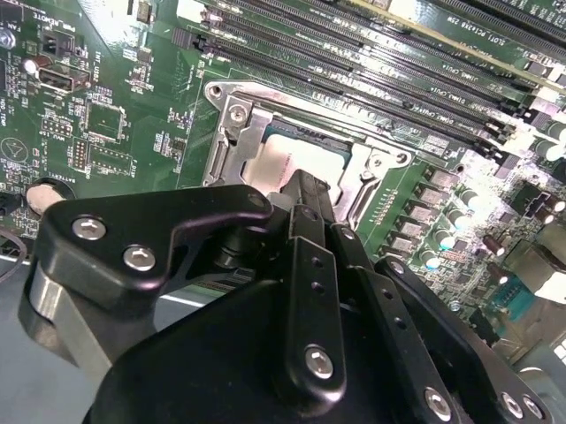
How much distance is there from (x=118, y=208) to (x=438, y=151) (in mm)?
153

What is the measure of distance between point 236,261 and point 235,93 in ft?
0.28

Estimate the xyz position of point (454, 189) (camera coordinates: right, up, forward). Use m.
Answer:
(0.092, 0.011, 0.185)

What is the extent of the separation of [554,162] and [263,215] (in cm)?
16.6

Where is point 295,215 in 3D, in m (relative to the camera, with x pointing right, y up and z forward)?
(0.005, -0.002, 0.118)

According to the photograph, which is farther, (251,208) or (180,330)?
(251,208)

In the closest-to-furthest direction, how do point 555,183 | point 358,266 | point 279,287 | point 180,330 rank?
point 180,330 < point 279,287 < point 358,266 < point 555,183

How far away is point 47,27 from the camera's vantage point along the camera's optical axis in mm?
144

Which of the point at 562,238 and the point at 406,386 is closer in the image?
the point at 406,386

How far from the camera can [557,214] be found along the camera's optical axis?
194 millimetres

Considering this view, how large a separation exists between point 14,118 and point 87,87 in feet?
0.13

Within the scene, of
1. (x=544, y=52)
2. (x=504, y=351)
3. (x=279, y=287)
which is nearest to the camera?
(x=279, y=287)

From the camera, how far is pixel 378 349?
0.08 meters

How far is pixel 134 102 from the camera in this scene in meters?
0.16

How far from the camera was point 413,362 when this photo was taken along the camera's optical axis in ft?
0.24

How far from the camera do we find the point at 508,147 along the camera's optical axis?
0.16 m

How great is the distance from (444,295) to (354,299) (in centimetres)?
15.3

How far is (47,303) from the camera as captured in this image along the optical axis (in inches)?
2.77

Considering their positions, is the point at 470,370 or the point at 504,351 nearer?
the point at 470,370

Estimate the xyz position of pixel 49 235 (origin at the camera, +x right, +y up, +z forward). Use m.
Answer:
(-0.044, -0.005, 0.066)

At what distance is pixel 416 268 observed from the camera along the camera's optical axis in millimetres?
211

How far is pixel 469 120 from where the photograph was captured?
0.16 meters

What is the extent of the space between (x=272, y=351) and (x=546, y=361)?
0.672ft
